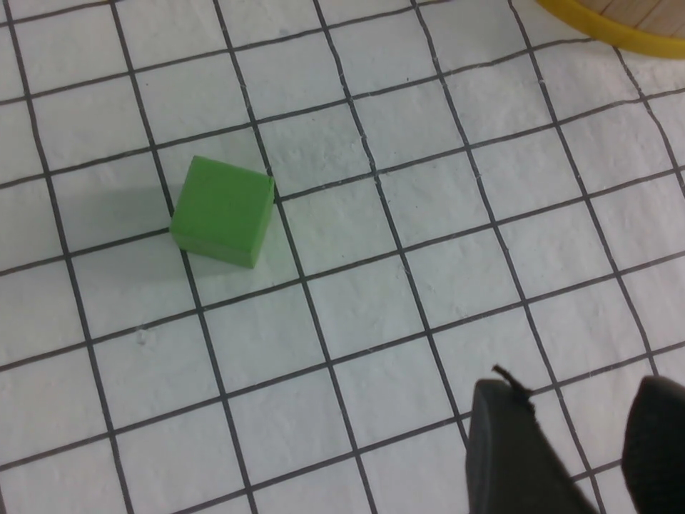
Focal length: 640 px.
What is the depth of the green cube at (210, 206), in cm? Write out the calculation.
True size ≈ 3.8 cm
Edges: (178, 198), (268, 223)
Size in the image = √((268 - 178)² + (223 - 198)²) = 93 px
Distance from the camera = focal length × true size / size in the image = 640 × 3.8 / 93 = 26.2 cm
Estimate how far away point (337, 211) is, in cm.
30.5
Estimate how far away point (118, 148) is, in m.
0.30
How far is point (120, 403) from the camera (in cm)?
27.5
